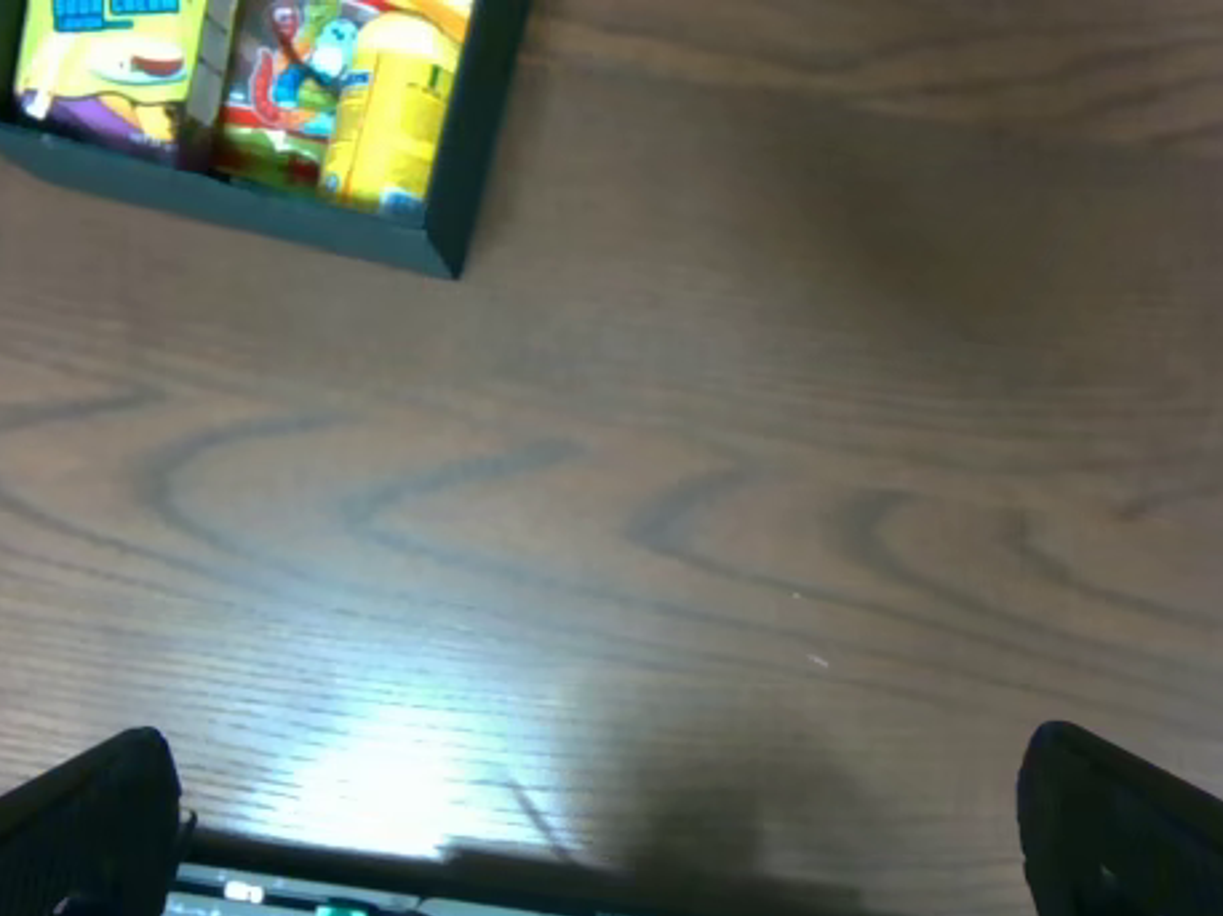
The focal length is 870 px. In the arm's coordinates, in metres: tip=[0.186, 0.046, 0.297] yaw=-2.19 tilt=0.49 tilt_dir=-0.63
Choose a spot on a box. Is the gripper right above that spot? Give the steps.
Box: pixel (423, 244)
Where the gripper would land: (586, 592)
Gap right in the picture ~ -0.068 m
Gap up in the picture ~ 0.147 m
Picture right, in the arm's axes = (cos(yaw), sin(yaw)) = (cos(-2.19), sin(-2.19)) = (-0.580, -0.814)
Picture up, in the arm's axes = (-sin(yaw), cos(yaw)) = (0.814, -0.580)
Move = gap right * picture right + gap up * picture up = -0.068 * (-0.580, -0.814) + 0.147 * (0.814, -0.580) = (0.159, -0.030) m
Target = tip + move = (0.186, 0.046) + (0.159, -0.030) = (0.345, 0.016) m
Distance to move = sqrt(0.159**2 + (-0.030)**2) = 0.162 m
Lined up (within 0.02 m)? 0.162 >= 0.02, so no
